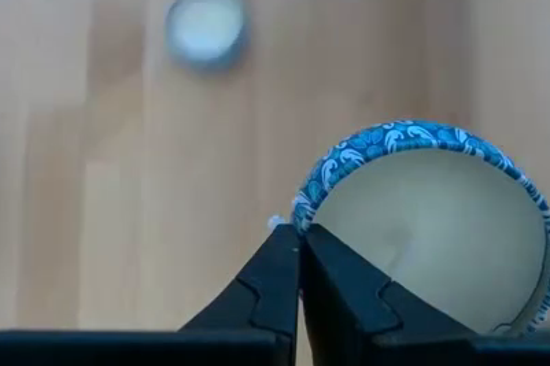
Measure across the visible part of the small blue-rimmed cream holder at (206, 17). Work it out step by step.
True size ≈ 6.3 cm
Edges: (165, 26), (247, 26)
Size in pixels = 247 - 165 = 82 px
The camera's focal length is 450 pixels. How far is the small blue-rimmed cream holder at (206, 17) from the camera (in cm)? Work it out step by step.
Distance from the camera = focal length · true size / size in pixels = 450 · 6.3 / 82 = 34.6 cm
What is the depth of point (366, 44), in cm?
36.8
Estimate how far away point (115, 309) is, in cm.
34.4
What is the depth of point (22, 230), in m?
0.351
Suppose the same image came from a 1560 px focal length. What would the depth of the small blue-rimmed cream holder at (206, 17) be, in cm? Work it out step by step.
Distance from the camera = focal length · true size / size in pixels = 1560 · 6.3 / 82 = 119.9 cm
